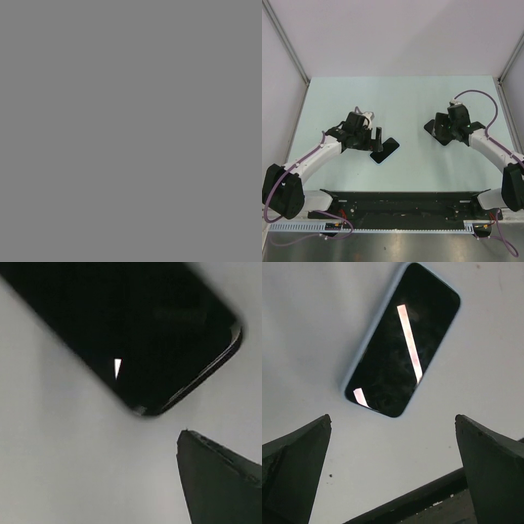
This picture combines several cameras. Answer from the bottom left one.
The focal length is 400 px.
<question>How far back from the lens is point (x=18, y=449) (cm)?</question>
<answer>Roughly 25 centimetres.</answer>
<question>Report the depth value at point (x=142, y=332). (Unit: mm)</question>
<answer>Roughly 222 millimetres.</answer>
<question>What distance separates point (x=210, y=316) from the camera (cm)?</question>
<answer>Roughly 22 centimetres.</answer>
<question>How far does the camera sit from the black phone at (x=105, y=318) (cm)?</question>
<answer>Roughly 22 centimetres.</answer>
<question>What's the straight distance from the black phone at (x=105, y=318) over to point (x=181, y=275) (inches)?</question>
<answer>Roughly 2 inches.</answer>
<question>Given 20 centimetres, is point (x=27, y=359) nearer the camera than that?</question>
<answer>No.</answer>
